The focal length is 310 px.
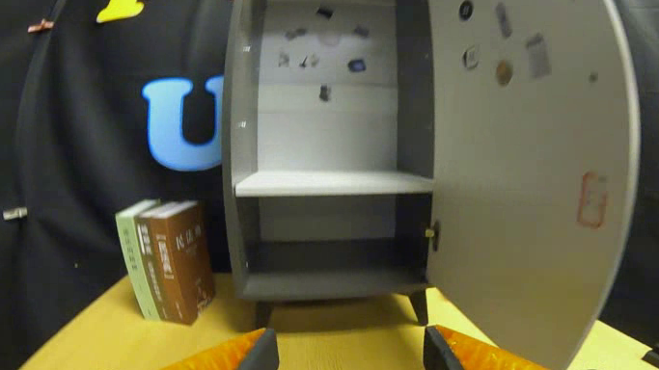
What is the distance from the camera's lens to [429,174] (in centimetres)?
56.4

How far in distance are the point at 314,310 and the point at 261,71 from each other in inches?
25.93

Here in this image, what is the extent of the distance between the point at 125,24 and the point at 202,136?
55.6 centimetres

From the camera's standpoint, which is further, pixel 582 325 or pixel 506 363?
pixel 582 325

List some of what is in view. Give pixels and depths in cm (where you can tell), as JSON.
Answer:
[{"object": "cabinet", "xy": [246, 124]}, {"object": "table", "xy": [322, 365], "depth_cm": 43.6}]

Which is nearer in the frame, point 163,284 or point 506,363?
point 506,363

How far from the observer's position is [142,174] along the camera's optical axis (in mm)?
823

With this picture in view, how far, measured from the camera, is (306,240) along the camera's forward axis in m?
0.753

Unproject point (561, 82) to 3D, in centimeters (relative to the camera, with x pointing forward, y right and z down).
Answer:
(21.1, 21.1, -10.9)

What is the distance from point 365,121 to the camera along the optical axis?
2.560 ft

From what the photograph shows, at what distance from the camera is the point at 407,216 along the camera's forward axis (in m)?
0.665

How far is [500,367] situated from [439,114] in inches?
18.36

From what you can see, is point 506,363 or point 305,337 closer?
point 506,363

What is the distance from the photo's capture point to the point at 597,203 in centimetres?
18.1

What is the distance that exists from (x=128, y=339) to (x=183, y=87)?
784 millimetres

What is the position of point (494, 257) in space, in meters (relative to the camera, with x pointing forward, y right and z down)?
(0.332, 0.202, 0.103)

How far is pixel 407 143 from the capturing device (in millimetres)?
703

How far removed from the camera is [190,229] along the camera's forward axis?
62.0 cm
